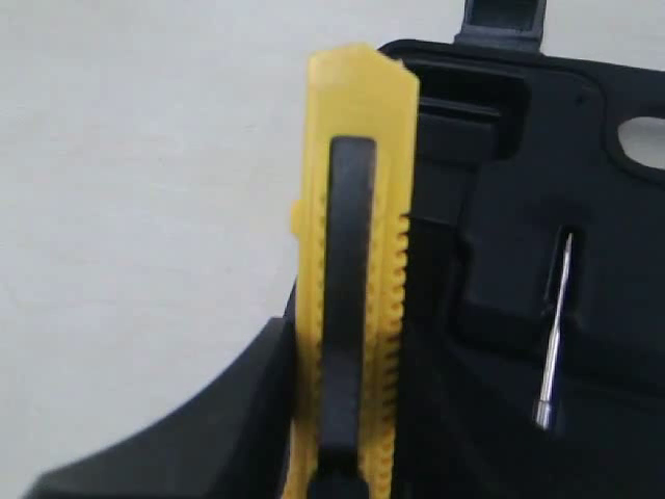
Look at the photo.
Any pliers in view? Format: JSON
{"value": false}
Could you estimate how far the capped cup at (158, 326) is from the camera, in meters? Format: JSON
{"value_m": null}
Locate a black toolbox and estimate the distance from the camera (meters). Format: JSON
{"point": [519, 156], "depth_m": 0.177}
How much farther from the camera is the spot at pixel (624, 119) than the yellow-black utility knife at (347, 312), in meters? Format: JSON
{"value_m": 0.065}
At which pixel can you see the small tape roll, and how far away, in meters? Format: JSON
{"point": null, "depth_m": null}
